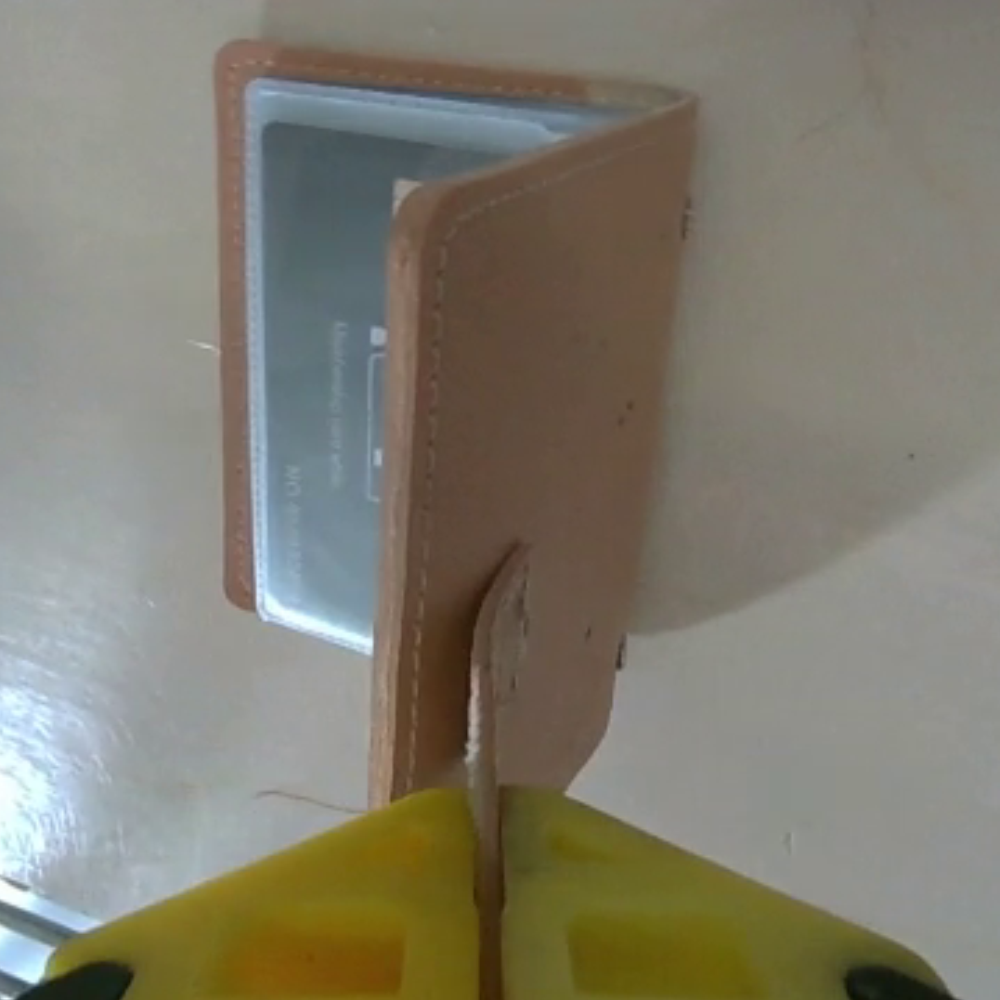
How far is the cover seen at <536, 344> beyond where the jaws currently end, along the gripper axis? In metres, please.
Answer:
Looks like 0.041 m.
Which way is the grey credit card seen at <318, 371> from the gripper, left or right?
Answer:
I'm going with left.
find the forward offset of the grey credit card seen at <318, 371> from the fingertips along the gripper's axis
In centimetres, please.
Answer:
About 9.3 cm, forward only.
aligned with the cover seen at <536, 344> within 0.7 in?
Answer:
Nope
